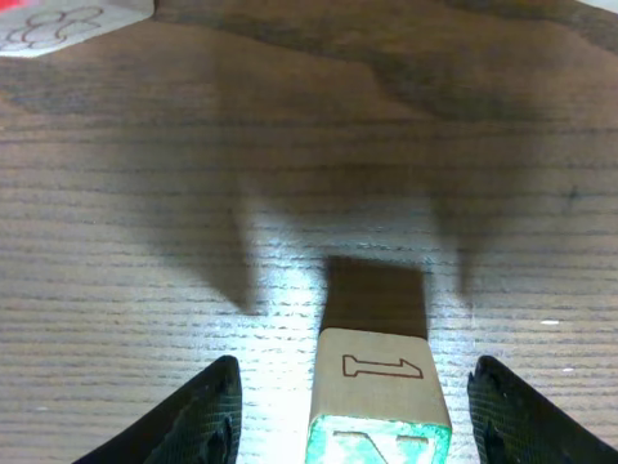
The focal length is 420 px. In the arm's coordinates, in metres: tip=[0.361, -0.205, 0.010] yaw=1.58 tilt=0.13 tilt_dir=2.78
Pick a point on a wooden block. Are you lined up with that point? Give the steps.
Wooden block: pixel (379, 419)
Going straight down, the gripper lands at: (347, 380)
Offset right in the picture ≈ 0.006 m
Offset up in the picture ≈ -0.001 m
Picture right, in the arm's axes = (cos(yaw), sin(yaw)) = (cos(1.58), sin(1.58)) = (-0.009, 1.000)
Picture up, in the arm's axes = (-sin(yaw), cos(yaw)) = (-1.000, -0.009)
Move = offset right · picture right + offset up · picture up = 0.006 · (-0.009, 1.000) + (-0.001) · (-1.000, -0.009) = (0.001, 0.006) m
Goal = tip + move = (0.361, -0.205) + (0.001, 0.006) = (0.362, -0.199) m
Length of the move = √(0.001² + 0.006²) = 0.006 m
Lined up (within 0.02 m)? 0.006 < 0.02, so yes
